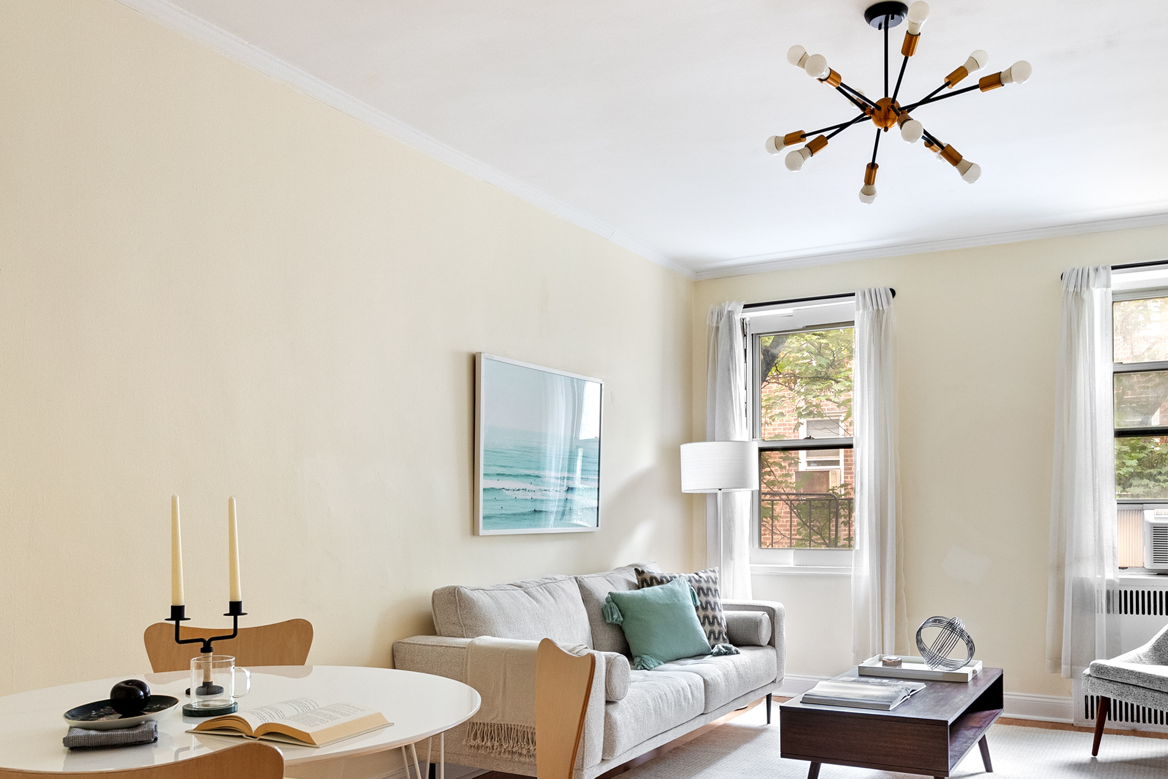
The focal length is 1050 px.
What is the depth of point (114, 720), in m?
1.861
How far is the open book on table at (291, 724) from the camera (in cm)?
180.6
